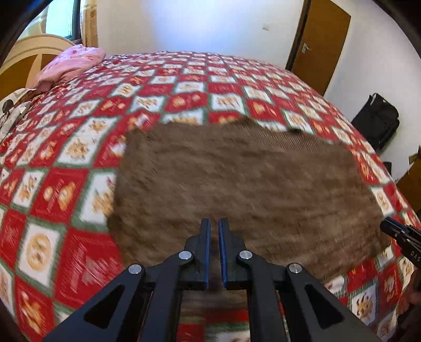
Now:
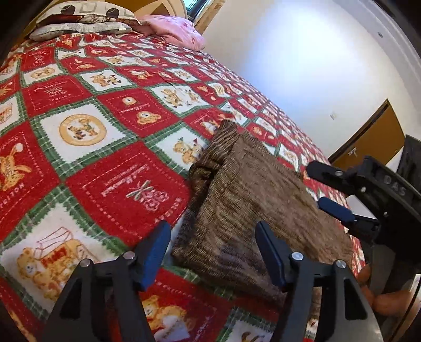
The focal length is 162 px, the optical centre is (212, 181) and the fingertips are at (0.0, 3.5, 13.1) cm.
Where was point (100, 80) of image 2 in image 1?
[25, 192]
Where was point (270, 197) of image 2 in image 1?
[201, 189]
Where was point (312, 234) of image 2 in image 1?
[286, 187]
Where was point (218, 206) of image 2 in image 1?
[139, 250]
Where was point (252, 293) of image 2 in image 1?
[225, 308]
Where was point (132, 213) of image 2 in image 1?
[93, 292]
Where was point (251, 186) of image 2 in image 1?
[167, 199]
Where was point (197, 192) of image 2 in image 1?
[118, 244]
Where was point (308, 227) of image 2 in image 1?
[275, 183]
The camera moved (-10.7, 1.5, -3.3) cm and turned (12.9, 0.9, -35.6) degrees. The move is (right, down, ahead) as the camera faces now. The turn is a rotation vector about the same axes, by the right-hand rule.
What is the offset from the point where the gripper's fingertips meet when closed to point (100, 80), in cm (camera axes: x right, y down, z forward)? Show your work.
Match in image 1: (25, 192)
Lens distortion: too large to triangulate
Depth by eye ≈ 17.4 cm
Right of the camera ≈ -17.8 cm
Down from the camera ≈ -16.2 cm
From the fingertips = (right, down, depth) − fingertips = (-17.8, -16.2, 17.4) − (0.0, 3.5, 13.1) = (-17.8, -19.7, 4.3) cm
Would closing now pinch that exact spot? no
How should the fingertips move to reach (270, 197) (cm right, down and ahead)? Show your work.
Match in image 1: (201, 189)
Lens distortion: small
Corrected for the turn = (201, 189) rotated by (-12.9, -0.9, 35.6) degrees = (184, 215)
Disparity in x = 184 − 270 = -86 px
Pixels from centre = 184 − 212 = -28 px
Depth = (focal length × move right − pixels from centre × move ahead) ÷ disparity = (162 × (-10.7) − (-28) × (-3.3)) ÷ (-86) = (-1733.4 − 92.4) ÷ (-86) = -1825.8 ÷ (-86) = 21.2 cm
Right of the camera ≈ 8.1 cm
Down from the camera ≈ 2.2 cm
From the fingertips = (right, down, depth) − fingertips = (8.1, 2.2, 21.2) − (0.0, 3.5, 13.1) = (8.1, -1.3, 8.1) cm
Would closing now pinch that exact spot? no
